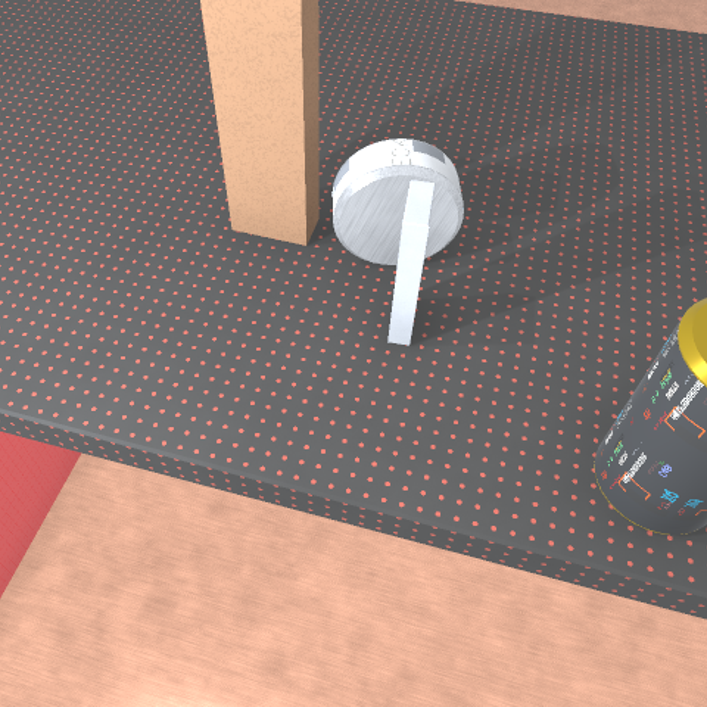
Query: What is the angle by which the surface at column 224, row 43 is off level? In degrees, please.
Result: 90
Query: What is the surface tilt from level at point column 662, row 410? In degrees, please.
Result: 90
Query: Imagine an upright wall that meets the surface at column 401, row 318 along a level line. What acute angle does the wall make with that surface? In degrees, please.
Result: 0
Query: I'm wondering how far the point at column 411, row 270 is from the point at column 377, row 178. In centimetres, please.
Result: 7.0
